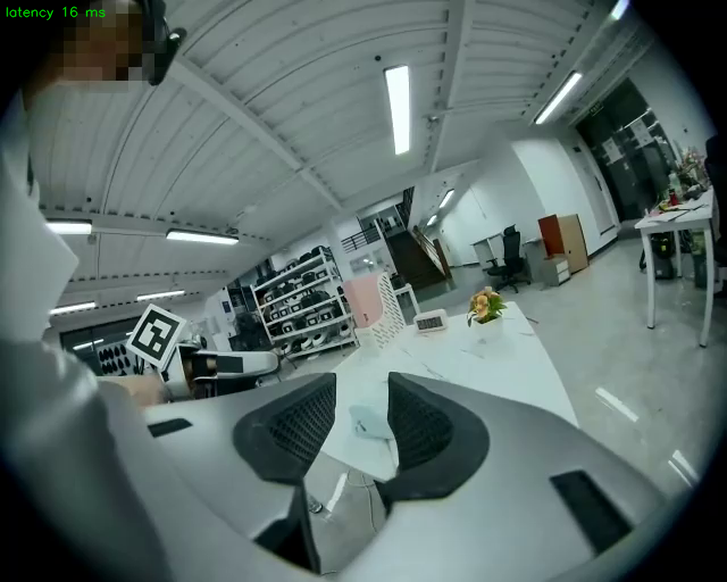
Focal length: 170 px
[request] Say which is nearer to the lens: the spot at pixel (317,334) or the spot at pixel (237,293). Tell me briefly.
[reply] It's the spot at pixel (317,334).
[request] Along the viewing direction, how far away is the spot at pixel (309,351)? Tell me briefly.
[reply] The spot at pixel (309,351) sits about 3.23 m away.
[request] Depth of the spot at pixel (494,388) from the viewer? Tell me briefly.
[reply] Maybe 0.25 m.
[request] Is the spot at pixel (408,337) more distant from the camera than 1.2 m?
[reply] no
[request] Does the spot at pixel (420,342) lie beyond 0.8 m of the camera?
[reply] no
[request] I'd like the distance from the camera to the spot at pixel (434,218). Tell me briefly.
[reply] I'd say 4.68 m.
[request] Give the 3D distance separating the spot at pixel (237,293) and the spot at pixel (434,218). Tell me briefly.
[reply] Roughly 6.42 m in a straight line.
